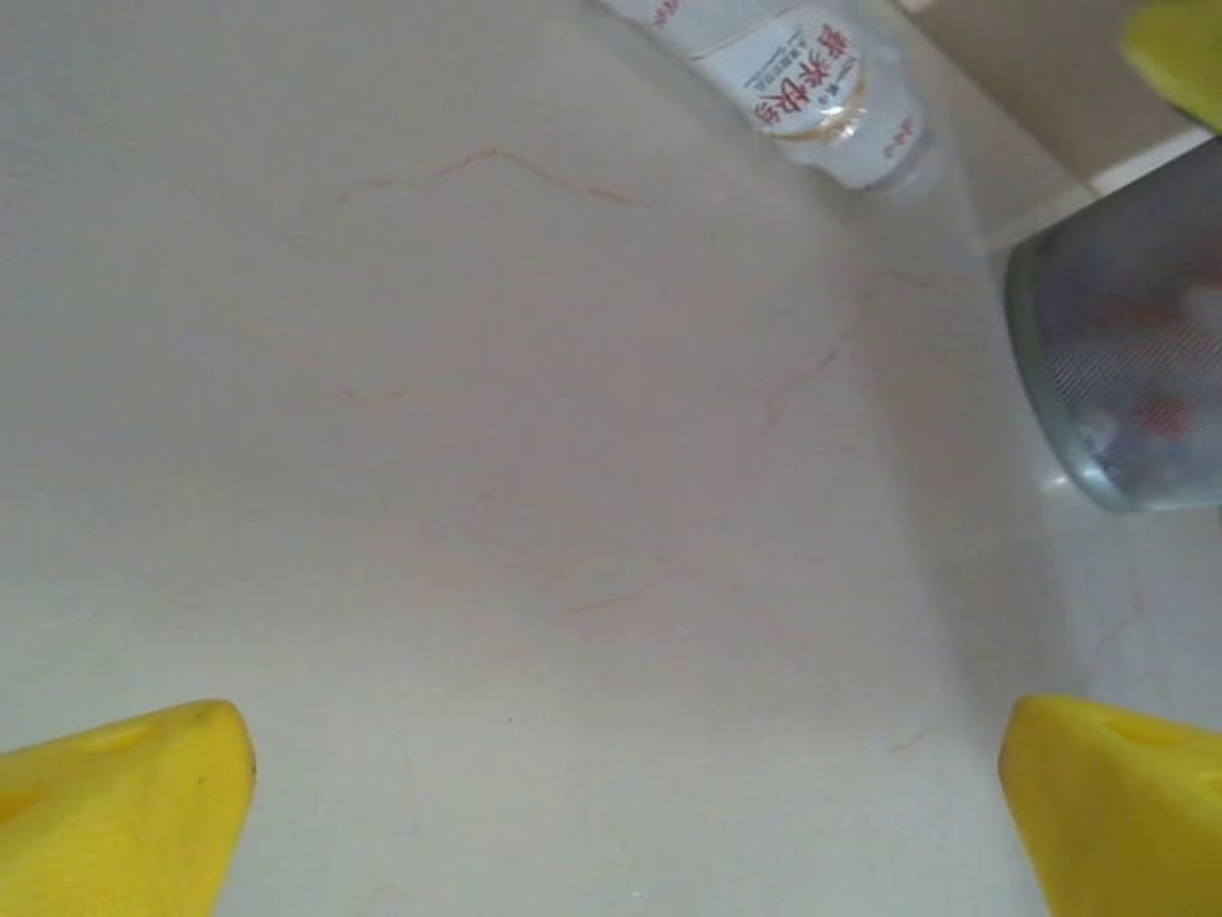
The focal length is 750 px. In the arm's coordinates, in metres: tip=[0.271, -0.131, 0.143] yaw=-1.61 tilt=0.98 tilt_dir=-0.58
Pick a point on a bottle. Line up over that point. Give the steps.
Bottle: pixel (802, 96)
Spot straight below the gripper: (319, 734)
Error right in the image ≈ 0.164 m
Error up in the image ≈ 0.266 m
Image right, in the arm's axes = (cos(yaw), sin(yaw)) = (cos(-1.61), sin(-1.61)) = (-0.039, -0.999)
Image up, in the arm's axes = (-sin(yaw), cos(yaw)) = (0.999, -0.039)
Move = error right × image right + error up × image up = 0.164 × (-0.039, -0.999) + 0.266 × (0.999, -0.039) = (0.259, -0.174) m
Goal = tip + move = (0.271, -0.131) + (0.259, -0.174) = (0.530, -0.305) m
Length of the move = √(0.259² + (-0.174)²) = 0.312 m
Lined up before moving (within 0.02 m)? 0.312 ≥ 0.02, so no
